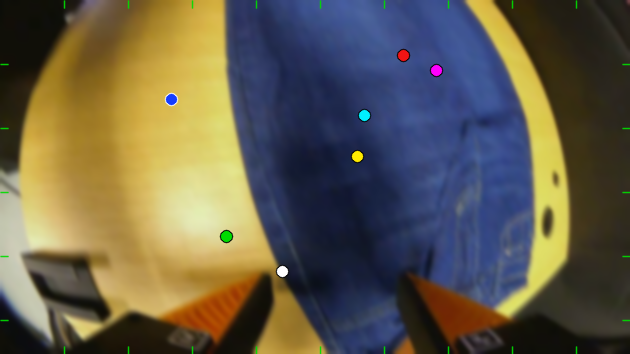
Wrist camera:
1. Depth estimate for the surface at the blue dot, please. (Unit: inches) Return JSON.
{"result_in": 5.6}
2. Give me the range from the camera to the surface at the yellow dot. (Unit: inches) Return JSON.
{"result_in": 6.6}
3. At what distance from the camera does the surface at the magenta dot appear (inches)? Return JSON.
{"result_in": 8.2}
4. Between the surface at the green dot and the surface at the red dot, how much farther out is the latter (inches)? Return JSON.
{"result_in": 2.0}
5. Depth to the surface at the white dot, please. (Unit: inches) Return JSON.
{"result_in": 5.8}
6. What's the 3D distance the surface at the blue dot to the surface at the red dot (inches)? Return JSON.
{"result_in": 7.7}
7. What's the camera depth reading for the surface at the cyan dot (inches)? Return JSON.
{"result_in": 6.8}
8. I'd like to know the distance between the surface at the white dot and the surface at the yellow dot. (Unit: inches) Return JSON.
{"result_in": 3.9}
